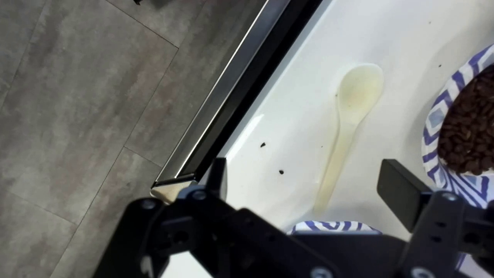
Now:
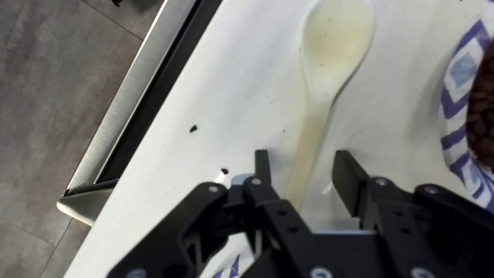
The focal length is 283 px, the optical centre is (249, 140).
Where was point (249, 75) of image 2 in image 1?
[302, 111]
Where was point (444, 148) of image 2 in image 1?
[424, 161]
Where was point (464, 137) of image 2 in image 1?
[436, 155]
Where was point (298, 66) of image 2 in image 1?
[334, 106]
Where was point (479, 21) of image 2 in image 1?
[446, 91]
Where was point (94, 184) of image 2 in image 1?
[176, 177]
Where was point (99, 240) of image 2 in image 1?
hidden
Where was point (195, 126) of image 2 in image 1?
[264, 143]
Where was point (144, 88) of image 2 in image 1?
[217, 111]
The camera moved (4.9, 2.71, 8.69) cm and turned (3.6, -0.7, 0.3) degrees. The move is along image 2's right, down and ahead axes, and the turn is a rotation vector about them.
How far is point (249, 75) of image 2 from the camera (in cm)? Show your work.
Match in image 1: (302, 111)
Lens distortion: small
With the camera's turn undone = (302, 111) rotated by (-3.6, 0.7, -0.3) degrees = (305, 129)
Parallax in x = 305 − 249 = 56 px
Pixels from centre = 305 − 249 = 56 px
Depth = (focal length × move right − pixels from centre × move ahead) / parallax = (283 × 4.9 − 56 × 8.69) / 56 = (1386.7 − 486.64) / 56 = 900.06 / 56 = 16.1 cm
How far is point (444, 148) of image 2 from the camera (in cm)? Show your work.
Match in image 1: (424, 161)
Lens distortion: small
With the camera's turn undone = (424, 161) rotated by (-3.6, 0.7, -0.3) degrees = (430, 178)
Parallax in y = 178 − 148 = 30 px
Pixels from centre = 178 − 140 = 38 px
Depth = (focal length × move down − pixels from centre × move ahead) / parallax = (283 × 2.71 − 38 × 8.69) / 30 = (766.93 − 330.22) / 30 = 436.71 / 30 = 14.6 cm
